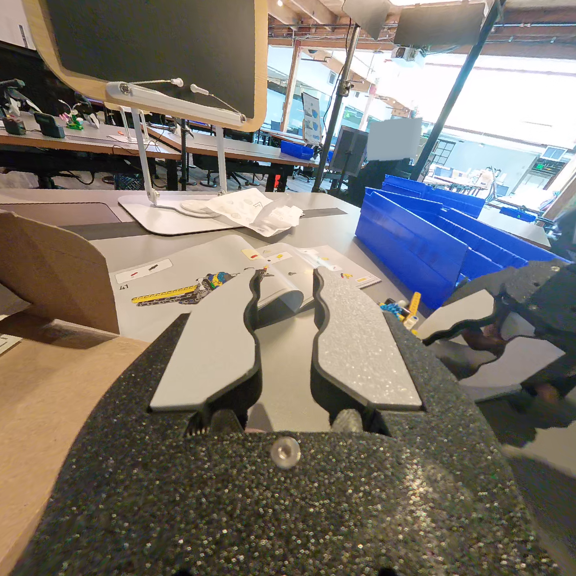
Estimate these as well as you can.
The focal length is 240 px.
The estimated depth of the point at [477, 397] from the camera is 0.2m.
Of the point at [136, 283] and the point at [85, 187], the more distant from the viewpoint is the point at [85, 187].
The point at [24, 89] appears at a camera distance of 1.4m.
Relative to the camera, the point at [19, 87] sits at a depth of 1.3m.
